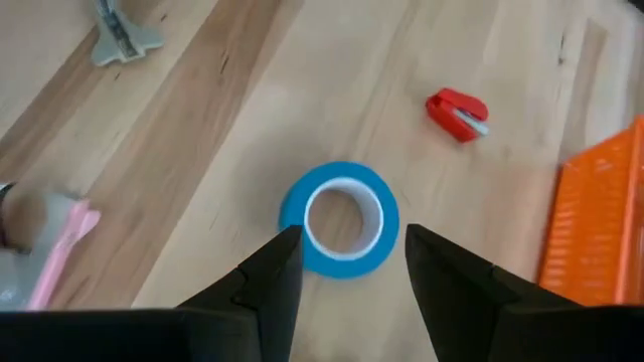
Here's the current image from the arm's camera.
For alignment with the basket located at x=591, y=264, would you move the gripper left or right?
right
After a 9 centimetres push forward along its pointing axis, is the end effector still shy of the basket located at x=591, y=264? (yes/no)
no
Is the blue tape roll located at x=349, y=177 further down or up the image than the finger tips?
up
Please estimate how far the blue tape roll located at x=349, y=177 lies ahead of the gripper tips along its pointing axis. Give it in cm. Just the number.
6.7
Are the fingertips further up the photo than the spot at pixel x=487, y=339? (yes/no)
yes
